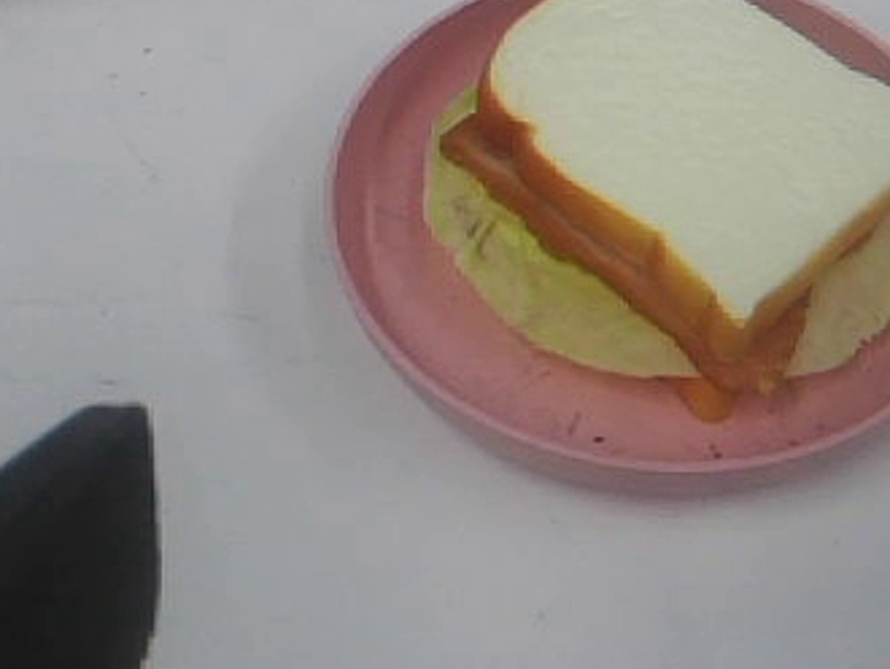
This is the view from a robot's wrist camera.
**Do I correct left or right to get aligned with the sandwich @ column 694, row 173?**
The sandwich @ column 694, row 173? right.

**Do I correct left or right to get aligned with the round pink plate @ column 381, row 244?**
The round pink plate @ column 381, row 244? left.

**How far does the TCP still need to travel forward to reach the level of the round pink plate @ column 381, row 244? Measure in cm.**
29.3 cm ahead.

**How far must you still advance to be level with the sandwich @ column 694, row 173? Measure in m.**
The sandwich @ column 694, row 173 is 0.269 m ahead.

